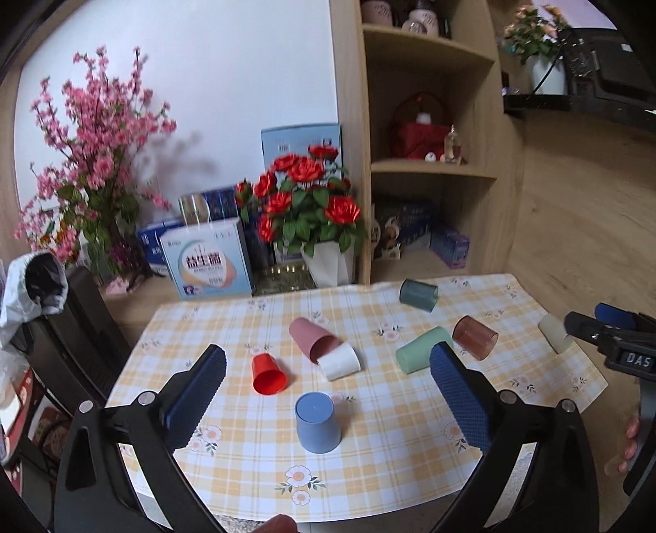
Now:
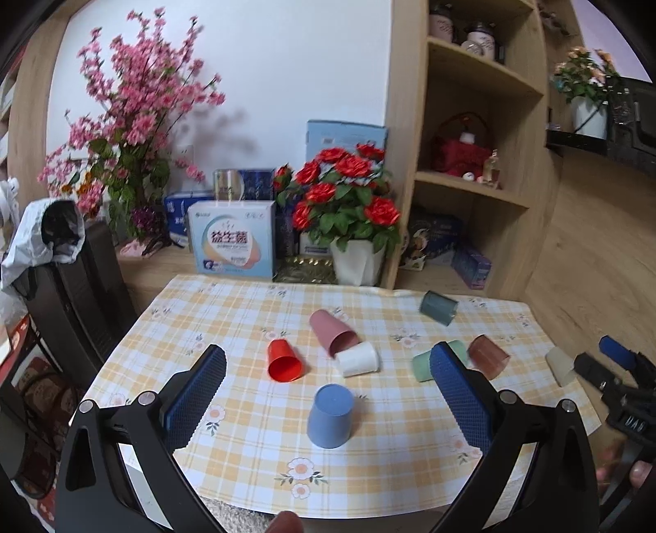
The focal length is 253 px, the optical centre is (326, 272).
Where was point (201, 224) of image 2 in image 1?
[174, 252]
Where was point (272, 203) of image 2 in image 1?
[237, 220]
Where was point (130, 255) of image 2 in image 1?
[115, 293]
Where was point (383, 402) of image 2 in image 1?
[371, 400]
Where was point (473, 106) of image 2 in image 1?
[426, 86]
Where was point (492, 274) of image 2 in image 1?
[471, 250]
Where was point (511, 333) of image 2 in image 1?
[499, 307]
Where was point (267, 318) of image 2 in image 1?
[250, 334]
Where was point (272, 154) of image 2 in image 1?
[233, 170]
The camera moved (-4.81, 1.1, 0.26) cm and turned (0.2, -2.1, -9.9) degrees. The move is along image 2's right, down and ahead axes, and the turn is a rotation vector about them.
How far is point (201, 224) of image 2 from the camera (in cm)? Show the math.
Match in image 1: (174, 252)
Lens distortion: too large to triangulate
Estimated depth ~ 72.7 cm
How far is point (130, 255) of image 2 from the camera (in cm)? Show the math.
Match in image 1: (115, 293)
Lens distortion: too large to triangulate
Estimated depth ~ 87.9 cm
